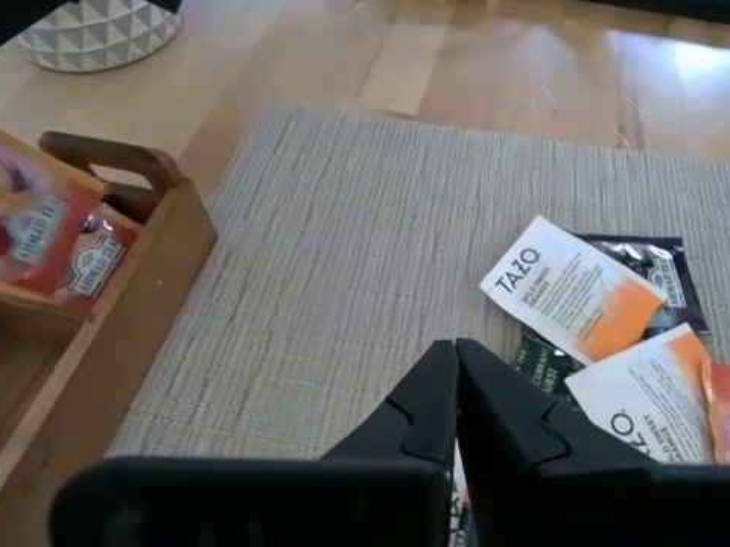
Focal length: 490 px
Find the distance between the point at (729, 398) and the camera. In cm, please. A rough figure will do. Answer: I'd estimate 22 centimeters.
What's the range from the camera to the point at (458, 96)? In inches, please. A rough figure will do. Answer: About 14 inches from the camera.
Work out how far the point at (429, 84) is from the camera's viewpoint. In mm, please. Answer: It's roughly 366 millimeters from the lens.
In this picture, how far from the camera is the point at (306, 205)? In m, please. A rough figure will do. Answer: I'd say 0.30 meters.
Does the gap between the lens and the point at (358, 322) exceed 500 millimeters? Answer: No.
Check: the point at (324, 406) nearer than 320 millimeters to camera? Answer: Yes.
